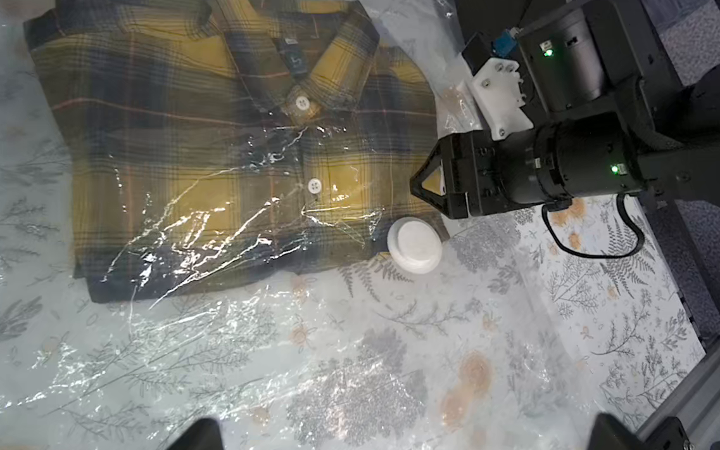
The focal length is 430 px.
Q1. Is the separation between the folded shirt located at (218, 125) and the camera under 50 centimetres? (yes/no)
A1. yes

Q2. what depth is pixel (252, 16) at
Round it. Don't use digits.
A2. thirty-seven centimetres

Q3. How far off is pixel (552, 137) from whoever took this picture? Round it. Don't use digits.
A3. twenty-nine centimetres

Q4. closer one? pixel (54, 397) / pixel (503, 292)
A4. pixel (54, 397)

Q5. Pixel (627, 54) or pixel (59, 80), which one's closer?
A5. pixel (627, 54)

